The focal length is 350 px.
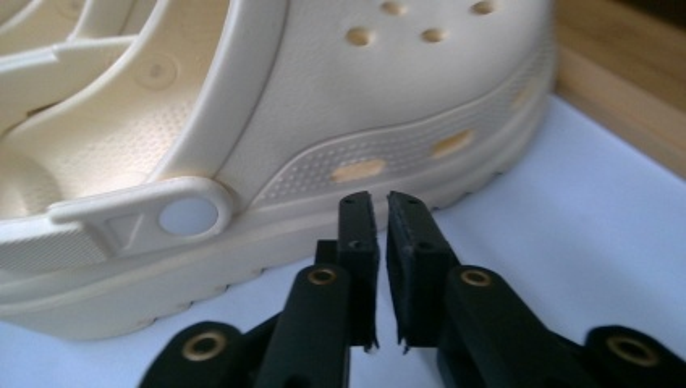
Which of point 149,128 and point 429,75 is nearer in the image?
point 429,75

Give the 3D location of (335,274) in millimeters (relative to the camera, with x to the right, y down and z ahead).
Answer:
(-1, 16, 69)

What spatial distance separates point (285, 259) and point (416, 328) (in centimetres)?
7.4

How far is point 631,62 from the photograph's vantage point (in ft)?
0.558

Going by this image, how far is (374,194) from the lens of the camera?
0.123m

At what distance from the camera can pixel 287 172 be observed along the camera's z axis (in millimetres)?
111

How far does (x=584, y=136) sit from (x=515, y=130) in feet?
0.138

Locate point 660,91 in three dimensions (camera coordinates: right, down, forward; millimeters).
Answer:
(144, -46, 158)

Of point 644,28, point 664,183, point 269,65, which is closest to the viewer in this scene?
point 269,65

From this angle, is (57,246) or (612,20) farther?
(612,20)

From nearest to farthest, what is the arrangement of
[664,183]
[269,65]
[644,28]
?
1. [269,65]
2. [664,183]
3. [644,28]

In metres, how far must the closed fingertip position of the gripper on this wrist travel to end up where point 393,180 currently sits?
0.021

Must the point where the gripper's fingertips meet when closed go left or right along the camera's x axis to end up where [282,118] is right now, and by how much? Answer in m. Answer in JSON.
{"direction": "left", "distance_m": 0.026}

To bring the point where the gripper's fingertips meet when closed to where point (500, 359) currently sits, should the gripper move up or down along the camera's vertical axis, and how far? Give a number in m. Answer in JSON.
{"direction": "down", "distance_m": 0.017}

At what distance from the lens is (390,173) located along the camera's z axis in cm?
12.5

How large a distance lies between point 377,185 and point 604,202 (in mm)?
92

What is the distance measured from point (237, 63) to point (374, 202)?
0.196 ft

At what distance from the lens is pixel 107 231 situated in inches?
3.88

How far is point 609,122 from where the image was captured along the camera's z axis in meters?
0.155

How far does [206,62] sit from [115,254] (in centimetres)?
8.7

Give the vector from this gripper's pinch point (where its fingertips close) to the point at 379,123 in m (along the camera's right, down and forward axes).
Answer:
(0.003, -0.029, 0.000)

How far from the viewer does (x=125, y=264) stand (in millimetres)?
115

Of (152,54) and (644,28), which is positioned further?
(644,28)

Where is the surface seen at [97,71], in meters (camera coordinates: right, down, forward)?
(-0.099, -0.050, 0.142)

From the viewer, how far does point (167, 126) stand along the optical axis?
151mm

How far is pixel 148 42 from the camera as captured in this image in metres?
0.136
